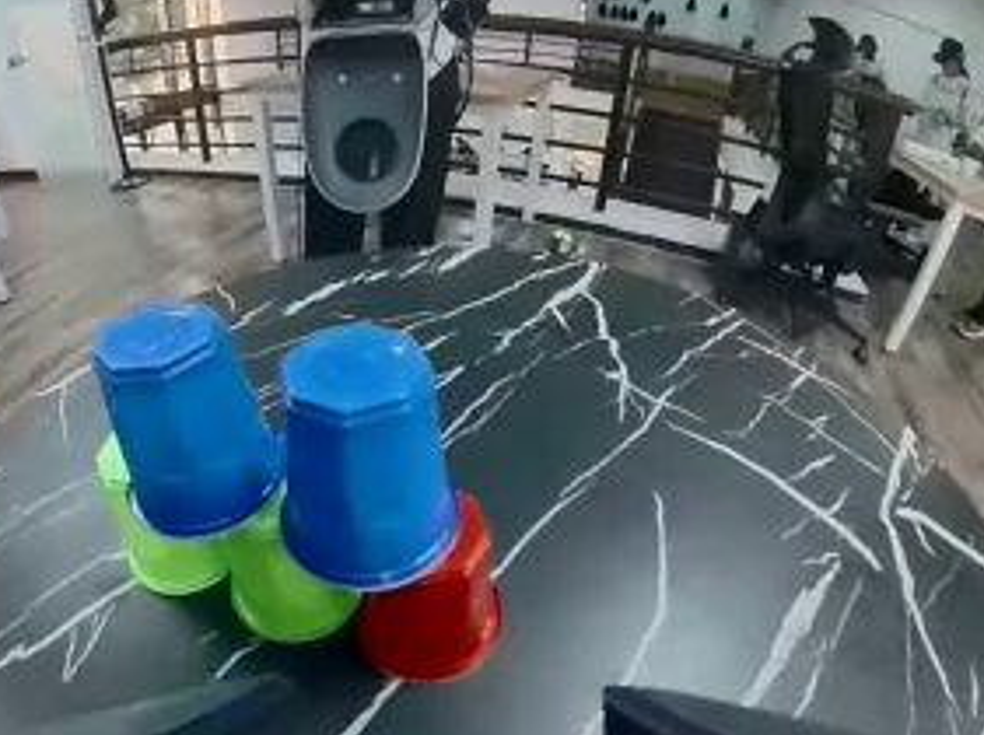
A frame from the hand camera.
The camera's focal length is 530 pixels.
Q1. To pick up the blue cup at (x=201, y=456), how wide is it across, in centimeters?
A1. 5.0

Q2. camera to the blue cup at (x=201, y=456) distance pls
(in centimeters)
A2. 18.5

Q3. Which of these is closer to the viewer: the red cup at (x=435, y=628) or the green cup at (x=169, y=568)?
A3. red cup

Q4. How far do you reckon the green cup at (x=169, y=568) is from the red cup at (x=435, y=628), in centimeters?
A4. 14.7

